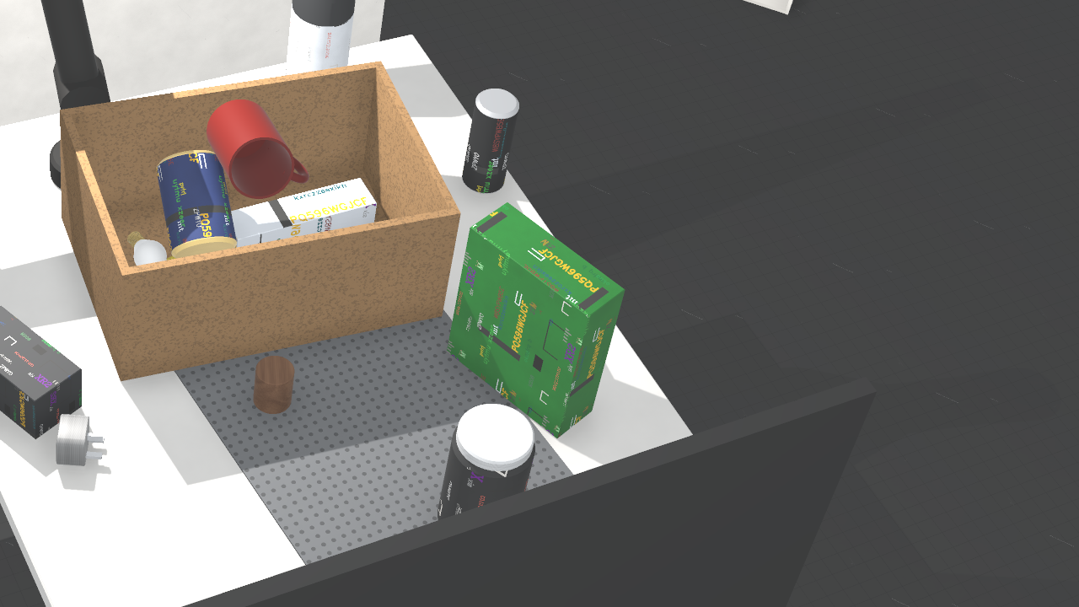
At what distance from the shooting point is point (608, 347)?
2.288m

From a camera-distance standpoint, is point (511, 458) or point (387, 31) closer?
point (511, 458)

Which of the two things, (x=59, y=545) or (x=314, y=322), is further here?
(x=314, y=322)

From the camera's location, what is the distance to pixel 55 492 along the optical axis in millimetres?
2182

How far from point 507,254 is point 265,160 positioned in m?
0.322

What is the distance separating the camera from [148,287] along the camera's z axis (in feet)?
7.218

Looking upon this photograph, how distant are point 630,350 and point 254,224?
46.2cm

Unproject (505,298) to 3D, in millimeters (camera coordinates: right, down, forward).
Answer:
(-37, -5, 2270)

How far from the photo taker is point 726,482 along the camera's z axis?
202.7cm

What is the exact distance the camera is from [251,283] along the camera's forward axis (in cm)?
225.9

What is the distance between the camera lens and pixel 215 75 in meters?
2.796

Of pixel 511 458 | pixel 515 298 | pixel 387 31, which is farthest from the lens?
pixel 387 31

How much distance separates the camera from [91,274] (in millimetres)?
2333

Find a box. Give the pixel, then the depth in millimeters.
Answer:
(305,213), 2451 millimeters

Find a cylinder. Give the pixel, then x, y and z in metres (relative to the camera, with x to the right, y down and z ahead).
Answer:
(273, 384), at (-0.287, 0.088, 2.259)

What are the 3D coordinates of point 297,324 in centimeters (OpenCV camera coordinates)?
(-27.0, 2.4, 234.2)

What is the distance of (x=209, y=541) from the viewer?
2.171m

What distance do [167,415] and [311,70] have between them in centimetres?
52.1

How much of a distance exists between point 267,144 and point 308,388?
11.15 inches
